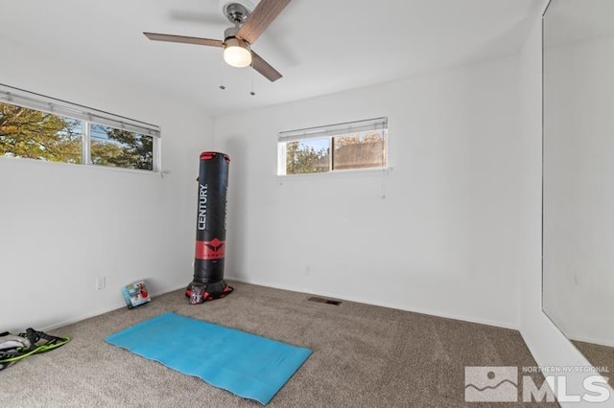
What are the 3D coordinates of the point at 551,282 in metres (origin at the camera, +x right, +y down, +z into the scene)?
(1.61, 0.52, 1.75)

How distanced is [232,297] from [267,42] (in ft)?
9.18

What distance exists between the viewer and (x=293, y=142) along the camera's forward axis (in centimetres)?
370

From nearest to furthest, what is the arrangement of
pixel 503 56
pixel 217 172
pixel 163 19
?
pixel 163 19 < pixel 503 56 < pixel 217 172

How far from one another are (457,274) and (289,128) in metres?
2.66

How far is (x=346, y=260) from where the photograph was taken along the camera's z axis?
10.6 ft

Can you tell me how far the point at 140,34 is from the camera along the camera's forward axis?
218 cm

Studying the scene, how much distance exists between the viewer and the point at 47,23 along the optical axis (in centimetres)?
203

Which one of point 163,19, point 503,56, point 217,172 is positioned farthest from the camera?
point 217,172

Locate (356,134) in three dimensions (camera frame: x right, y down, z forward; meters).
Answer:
(0.61, -0.85, 3.25)

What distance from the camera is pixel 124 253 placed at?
119 inches

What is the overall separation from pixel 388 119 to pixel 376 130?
180mm

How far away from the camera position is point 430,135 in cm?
281

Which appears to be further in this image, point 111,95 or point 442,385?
point 111,95

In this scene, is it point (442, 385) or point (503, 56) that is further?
point (503, 56)

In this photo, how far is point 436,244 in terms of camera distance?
278 cm

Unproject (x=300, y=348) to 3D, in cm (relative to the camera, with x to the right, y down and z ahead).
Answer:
(-5, 116, 212)

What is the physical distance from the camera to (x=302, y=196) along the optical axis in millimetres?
3531

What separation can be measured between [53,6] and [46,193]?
5.02ft

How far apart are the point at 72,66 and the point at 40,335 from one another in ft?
8.10

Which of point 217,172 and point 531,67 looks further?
point 217,172

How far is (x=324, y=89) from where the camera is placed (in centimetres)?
323

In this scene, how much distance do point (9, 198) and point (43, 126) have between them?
0.73 m
